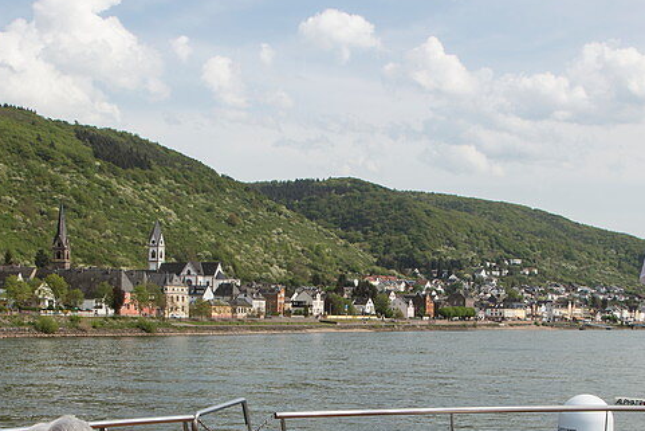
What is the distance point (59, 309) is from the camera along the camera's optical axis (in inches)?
2973

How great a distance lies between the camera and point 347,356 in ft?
162

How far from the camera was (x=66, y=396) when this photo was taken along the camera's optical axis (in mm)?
29134

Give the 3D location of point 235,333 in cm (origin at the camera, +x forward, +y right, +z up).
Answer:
(7547, -731, -994)

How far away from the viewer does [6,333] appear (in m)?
60.1

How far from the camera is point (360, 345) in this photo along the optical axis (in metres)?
60.2

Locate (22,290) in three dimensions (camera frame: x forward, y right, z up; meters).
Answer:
(75.05, -24.91, -6.31)

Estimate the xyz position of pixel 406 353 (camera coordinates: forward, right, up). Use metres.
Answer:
(53.17, 4.97, -8.19)

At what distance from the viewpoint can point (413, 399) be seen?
29128 millimetres

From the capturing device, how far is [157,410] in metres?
25.7

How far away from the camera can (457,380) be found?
36.5 meters

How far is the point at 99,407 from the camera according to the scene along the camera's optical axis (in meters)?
26.4
